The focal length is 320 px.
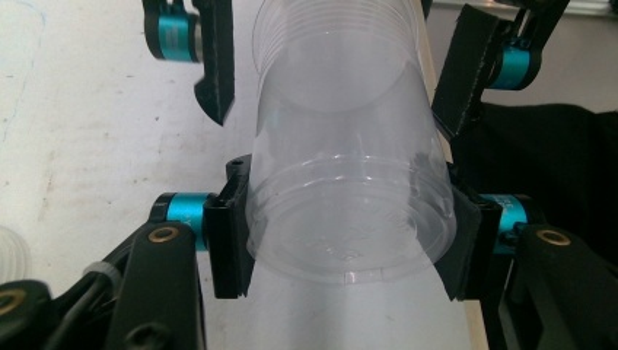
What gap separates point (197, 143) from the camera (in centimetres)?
22.0

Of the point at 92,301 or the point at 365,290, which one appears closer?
the point at 92,301

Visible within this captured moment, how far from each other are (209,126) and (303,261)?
0.166 m

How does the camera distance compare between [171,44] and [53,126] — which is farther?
[53,126]

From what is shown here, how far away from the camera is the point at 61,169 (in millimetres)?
210

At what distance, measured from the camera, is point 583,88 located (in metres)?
0.839

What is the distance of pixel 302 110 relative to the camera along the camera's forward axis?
0.280 ft

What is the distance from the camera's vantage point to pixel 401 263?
0.086 meters

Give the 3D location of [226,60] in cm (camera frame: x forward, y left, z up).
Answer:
(11.2, 2.9, 4.1)

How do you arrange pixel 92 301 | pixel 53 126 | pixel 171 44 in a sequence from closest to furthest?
pixel 92 301
pixel 171 44
pixel 53 126

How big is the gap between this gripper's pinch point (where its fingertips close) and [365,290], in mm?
99

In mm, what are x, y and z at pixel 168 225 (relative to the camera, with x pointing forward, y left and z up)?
(74, 33, -12)

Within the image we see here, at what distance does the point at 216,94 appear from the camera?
0.109 metres

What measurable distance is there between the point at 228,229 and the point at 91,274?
29 mm

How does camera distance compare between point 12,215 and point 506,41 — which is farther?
point 12,215

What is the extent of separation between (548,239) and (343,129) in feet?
0.166

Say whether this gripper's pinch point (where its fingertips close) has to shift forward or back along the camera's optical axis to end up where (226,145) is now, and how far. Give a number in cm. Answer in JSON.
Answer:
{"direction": "forward", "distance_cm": 10.6}

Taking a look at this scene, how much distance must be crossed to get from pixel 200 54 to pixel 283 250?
0.069 metres

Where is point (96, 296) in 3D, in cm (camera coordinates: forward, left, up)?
(6.2, 4.2, -2.4)

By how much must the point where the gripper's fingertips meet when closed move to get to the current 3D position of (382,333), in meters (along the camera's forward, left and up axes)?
(0.066, -0.032, -0.083)

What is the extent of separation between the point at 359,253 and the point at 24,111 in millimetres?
268

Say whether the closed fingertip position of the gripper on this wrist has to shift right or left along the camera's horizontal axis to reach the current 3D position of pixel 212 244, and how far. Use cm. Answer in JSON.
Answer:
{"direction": "left", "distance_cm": 3.4}

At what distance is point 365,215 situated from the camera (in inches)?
3.00

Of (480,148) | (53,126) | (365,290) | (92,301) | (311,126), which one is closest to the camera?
(92,301)

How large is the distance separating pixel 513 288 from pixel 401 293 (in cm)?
12.5

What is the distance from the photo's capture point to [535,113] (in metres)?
0.343

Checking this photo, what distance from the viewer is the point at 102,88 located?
234mm
